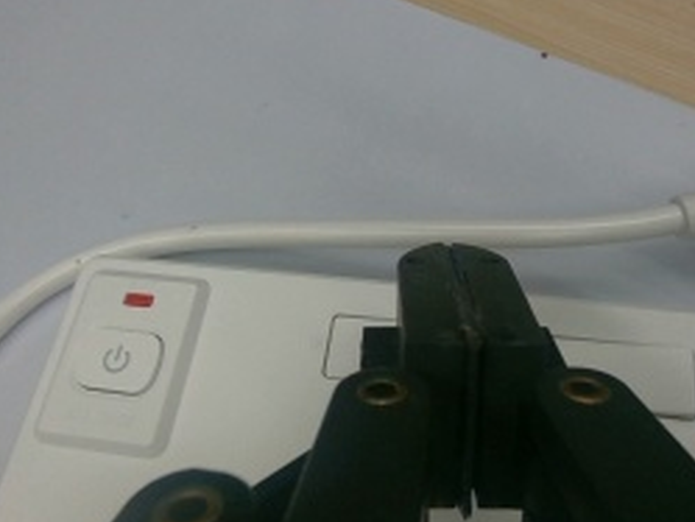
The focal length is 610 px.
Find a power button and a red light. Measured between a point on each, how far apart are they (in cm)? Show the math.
Power button: pixel (118, 353), depth ≈ 12.9 cm
Red light: pixel (138, 300), depth ≈ 13.4 cm
Gap across the image ≈ 1.1 cm
Depth gap = 13.4 - 12.9 = 0.5 cm
Straight-line distance = √(gap across the image² + depth gap²) = √(1.1² + 0.5²) = 1.2 cm
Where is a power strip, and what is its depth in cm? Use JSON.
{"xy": [205, 350], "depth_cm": 12.9}
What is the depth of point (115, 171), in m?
0.183
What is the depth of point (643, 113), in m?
0.177
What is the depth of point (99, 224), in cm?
17.5
